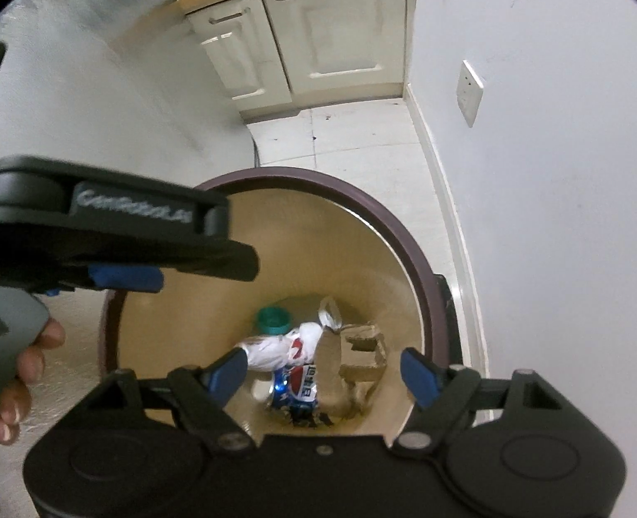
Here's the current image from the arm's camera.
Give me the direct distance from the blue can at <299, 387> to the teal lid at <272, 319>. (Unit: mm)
94 millimetres
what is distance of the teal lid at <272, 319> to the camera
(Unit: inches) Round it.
15 inches
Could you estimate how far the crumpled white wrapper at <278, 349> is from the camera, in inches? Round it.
15 inches
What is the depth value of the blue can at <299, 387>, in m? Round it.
0.36 metres
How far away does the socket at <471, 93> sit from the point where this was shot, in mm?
450 millimetres
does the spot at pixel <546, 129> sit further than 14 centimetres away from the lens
yep
